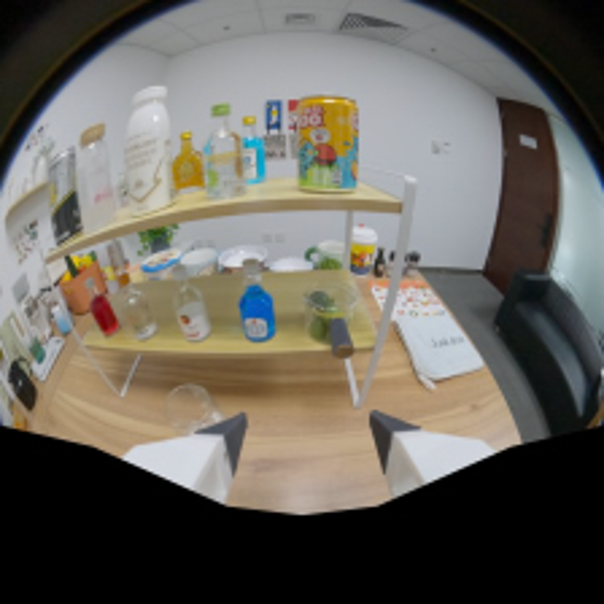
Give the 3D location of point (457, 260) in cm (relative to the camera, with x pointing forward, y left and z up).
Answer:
(224.9, -177.7, 50.0)

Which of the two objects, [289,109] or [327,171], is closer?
[327,171]

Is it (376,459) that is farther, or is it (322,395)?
(322,395)

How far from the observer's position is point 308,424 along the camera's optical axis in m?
0.346

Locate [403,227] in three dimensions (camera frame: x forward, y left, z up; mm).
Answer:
(183, -87, 66)

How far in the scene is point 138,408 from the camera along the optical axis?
1.119 feet

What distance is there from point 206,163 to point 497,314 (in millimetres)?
2080

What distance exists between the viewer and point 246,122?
226 millimetres

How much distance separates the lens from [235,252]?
2.304 ft

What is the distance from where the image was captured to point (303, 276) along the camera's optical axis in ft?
1.359

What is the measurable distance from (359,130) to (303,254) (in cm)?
126.9

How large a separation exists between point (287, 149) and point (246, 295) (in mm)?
1820

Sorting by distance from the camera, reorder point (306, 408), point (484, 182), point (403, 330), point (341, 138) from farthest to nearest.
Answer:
point (484, 182), point (403, 330), point (306, 408), point (341, 138)

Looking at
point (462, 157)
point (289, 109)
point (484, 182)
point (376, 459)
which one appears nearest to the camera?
point (376, 459)

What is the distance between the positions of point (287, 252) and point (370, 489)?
6.774ft

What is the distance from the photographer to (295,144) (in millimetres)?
1577

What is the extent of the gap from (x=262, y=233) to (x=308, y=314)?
1.911 meters

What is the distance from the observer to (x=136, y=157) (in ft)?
0.468

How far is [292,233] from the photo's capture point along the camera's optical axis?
204.8 cm

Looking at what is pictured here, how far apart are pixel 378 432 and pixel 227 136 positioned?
0.247 meters

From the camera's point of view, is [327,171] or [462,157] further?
[462,157]

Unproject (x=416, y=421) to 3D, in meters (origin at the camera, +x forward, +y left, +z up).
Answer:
(0.332, -0.196, -0.203)

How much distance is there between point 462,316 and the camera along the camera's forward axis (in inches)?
66.21
